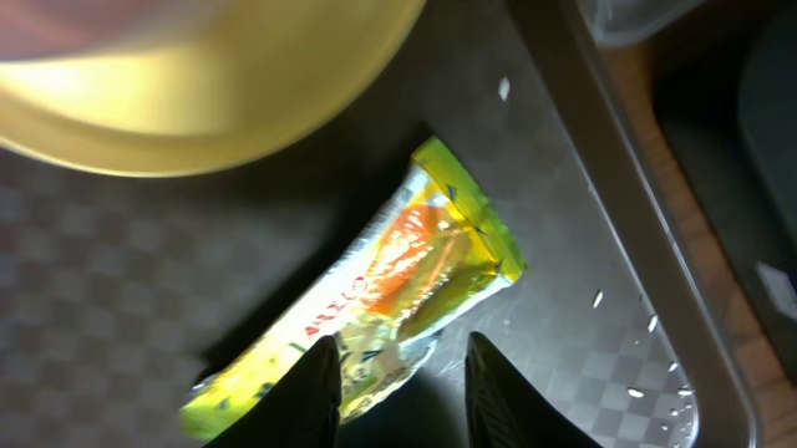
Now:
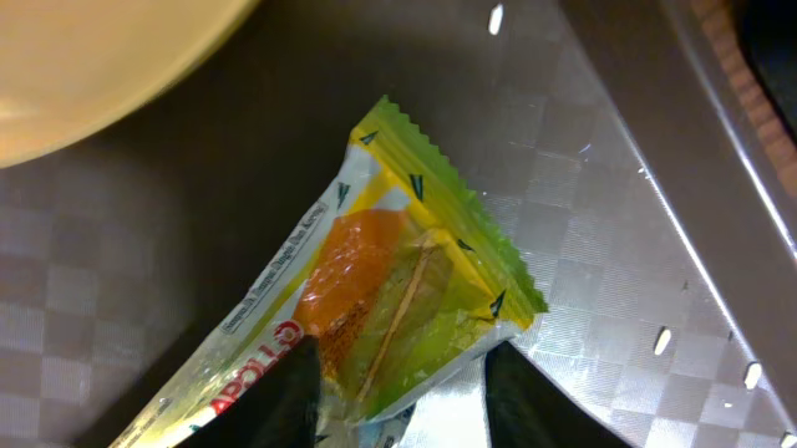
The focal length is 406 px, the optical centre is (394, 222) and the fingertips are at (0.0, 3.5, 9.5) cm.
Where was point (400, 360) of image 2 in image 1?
[433, 300]
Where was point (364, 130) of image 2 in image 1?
[423, 158]
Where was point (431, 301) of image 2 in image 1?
[461, 262]
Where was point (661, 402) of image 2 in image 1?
[596, 339]
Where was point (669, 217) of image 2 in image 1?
[606, 220]
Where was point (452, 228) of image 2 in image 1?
[472, 219]
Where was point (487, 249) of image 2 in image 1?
[493, 233]
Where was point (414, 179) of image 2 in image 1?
[451, 189]
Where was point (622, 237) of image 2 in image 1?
[576, 231]
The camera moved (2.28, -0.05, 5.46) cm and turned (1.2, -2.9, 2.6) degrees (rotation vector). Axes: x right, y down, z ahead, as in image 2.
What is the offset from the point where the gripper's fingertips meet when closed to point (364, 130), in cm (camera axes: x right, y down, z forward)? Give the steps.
Same point in image 1: (423, 158)
Lens distortion: small
With the camera's turn undone = (423, 158) rotated by (-1.2, 2.9, -2.6) degrees = (441, 165)
Disparity in x = 441 - 364 = 77 px
Pixels from centre = 441 - 394 = 47 px
Depth = (focal length × move right - pixels from centre × move ahead) / disparity = (406 × 2.28 - 47 × 5.46) / 77 = (925.68 - 256.62) / 77 = 669.06 / 77 = 8.7 cm
Right of the camera = (x - centre x) × depth / focal length = (364 - 394) × 8.7 / 406 = -0.6 cm
Down from the camera = (y - centre y) × depth / focal length = (130 - 222) × 8.7 / 406 = -2.0 cm
Offset = (right, down, depth) - fingertips = (-0.6, -2.0, 8.7) - (0.0, 3.5, 9.5) = (-0.6, -5.5, -0.8) cm
Between the fingers? no
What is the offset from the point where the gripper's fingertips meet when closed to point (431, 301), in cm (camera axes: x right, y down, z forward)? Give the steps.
Same point in image 1: (461, 262)
Lens distortion: small
With the camera's turn undone = (461, 262) rotated by (-1.2, 2.9, -2.6) degrees = (484, 267)
Disparity in x = 484 - 431 = 53 px
Pixels from centre = 484 - 394 = 90 px
Depth = (focal length × move right - pixels from centre × move ahead) / disparity = (406 × 2.28 - 90 × 5.46) / 53 = (925.68 - 491.4) / 53 = 434.28 / 53 = 8.2 cm
Right of the camera = (x - centre x) × depth / focal length = (431 - 394) × 8.2 / 406 = 0.7 cm
Down from the camera = (y - centre y) × depth / focal length = (301 - 222) × 8.2 / 406 = 1.6 cm
Offset = (right, down, depth) - fingertips = (0.7, 1.6, 8.2) - (0.0, 3.5, 9.5) = (0.7, -1.9, -1.3) cm
Between the fingers? no
